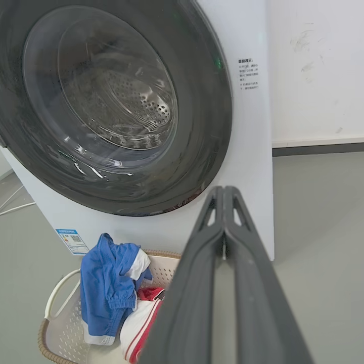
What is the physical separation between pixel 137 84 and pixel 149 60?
63 millimetres

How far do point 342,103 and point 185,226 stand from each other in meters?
0.79

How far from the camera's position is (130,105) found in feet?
1.68

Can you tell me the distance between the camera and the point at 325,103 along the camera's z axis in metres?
0.90

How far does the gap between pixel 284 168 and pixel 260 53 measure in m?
0.72

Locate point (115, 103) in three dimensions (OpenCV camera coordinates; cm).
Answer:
(-13.3, -15.7, 52.3)

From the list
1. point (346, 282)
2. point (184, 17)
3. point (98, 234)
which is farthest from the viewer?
point (98, 234)

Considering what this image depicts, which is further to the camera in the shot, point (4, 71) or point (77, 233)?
point (77, 233)

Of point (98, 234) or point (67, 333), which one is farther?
point (98, 234)

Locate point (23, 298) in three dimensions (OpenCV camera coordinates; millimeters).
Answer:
(-455, 335, 776)

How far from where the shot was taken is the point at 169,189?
0.51 meters

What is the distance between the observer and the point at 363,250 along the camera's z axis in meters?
0.61

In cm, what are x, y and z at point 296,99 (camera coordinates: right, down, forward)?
(44.7, -32.6, 92.6)

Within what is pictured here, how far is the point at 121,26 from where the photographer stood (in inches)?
15.45

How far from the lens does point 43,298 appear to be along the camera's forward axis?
2.471 ft

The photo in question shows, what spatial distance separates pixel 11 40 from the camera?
0.45 metres

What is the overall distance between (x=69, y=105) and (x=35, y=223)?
71.0cm

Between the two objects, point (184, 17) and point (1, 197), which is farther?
point (1, 197)

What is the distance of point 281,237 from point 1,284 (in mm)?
879

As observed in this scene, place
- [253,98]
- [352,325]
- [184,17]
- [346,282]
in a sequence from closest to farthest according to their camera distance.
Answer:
[184,17] < [253,98] < [352,325] < [346,282]

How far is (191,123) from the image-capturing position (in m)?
0.43

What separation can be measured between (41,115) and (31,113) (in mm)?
18

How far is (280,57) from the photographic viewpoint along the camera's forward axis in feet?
2.83
